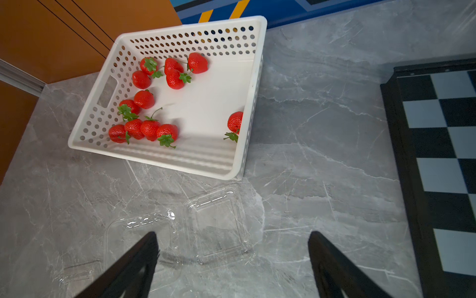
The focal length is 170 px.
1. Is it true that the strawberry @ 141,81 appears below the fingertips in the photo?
no
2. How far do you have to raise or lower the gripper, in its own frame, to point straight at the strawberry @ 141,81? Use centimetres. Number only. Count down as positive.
-3.8
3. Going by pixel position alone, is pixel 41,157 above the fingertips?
yes
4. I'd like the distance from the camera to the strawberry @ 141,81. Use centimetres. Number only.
40.4
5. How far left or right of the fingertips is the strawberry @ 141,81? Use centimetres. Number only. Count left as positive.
22.7
